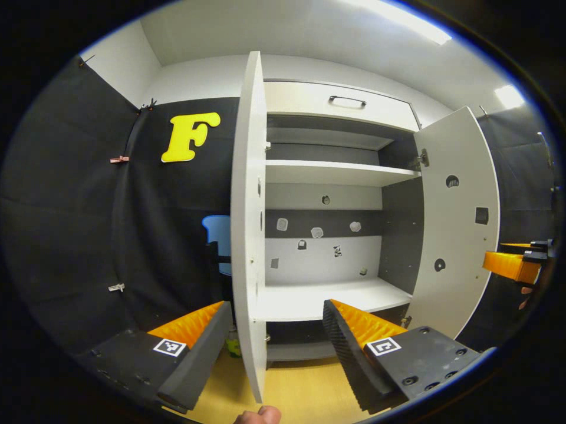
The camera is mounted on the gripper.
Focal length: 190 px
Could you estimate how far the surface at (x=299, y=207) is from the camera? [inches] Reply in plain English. Approximately 28.9 inches.
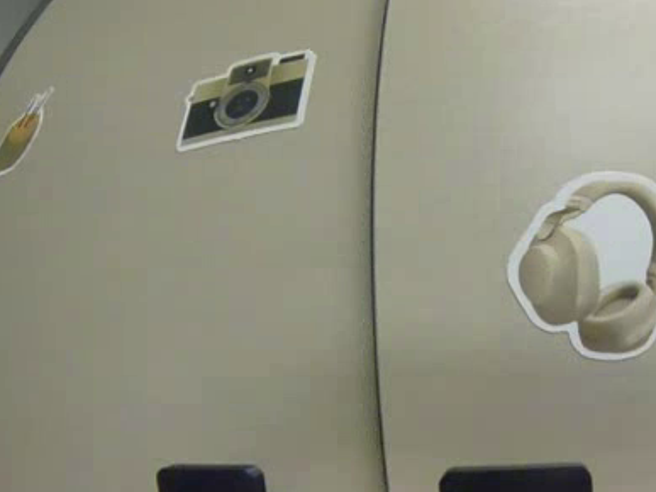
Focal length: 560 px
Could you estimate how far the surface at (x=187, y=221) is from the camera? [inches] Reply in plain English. Approximately 6.9 inches.
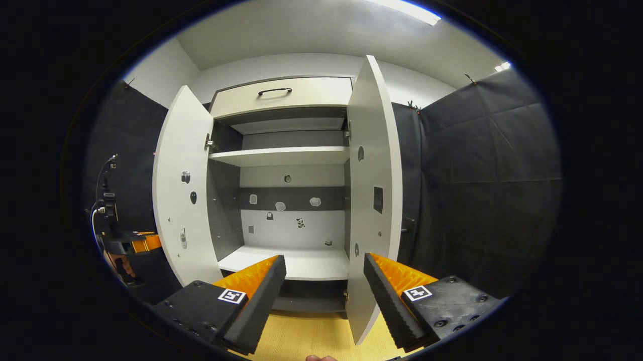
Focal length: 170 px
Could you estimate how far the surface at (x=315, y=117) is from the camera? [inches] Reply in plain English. Approximately 20.9 inches.
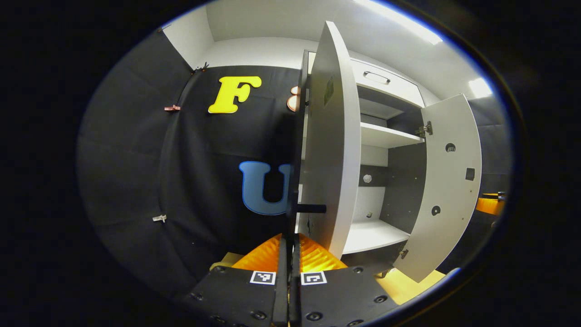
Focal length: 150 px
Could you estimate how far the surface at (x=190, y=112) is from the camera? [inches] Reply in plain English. Approximately 26.3 inches.
